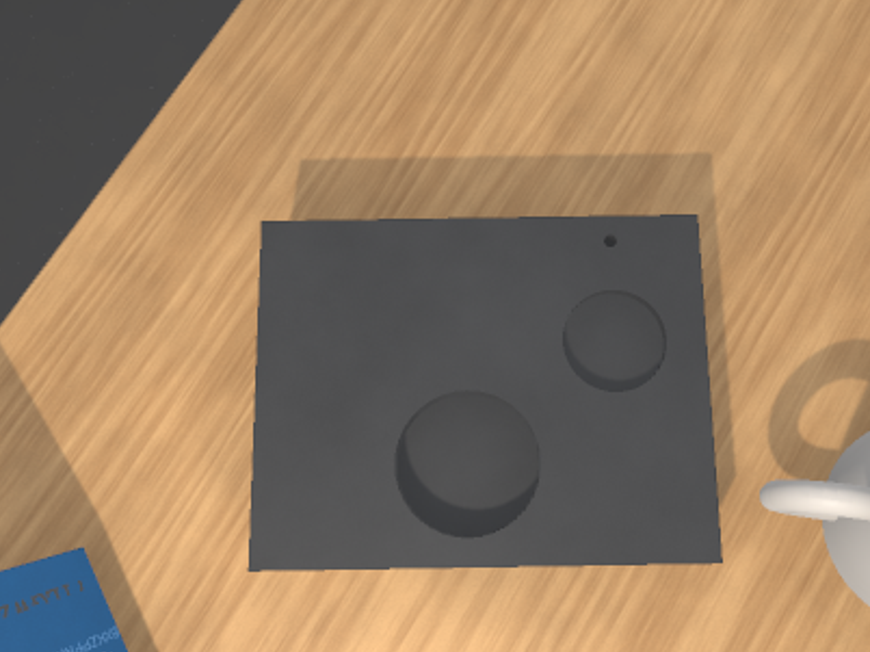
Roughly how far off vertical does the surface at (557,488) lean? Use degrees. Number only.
90
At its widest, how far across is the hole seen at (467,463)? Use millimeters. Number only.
49
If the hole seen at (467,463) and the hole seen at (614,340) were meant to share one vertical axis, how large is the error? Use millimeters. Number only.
65
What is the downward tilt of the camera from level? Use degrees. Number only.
77
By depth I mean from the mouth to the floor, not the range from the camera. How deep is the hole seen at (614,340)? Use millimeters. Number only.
5
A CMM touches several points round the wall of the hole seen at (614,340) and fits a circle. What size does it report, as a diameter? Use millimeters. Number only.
36
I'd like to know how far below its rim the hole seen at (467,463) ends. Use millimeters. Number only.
11
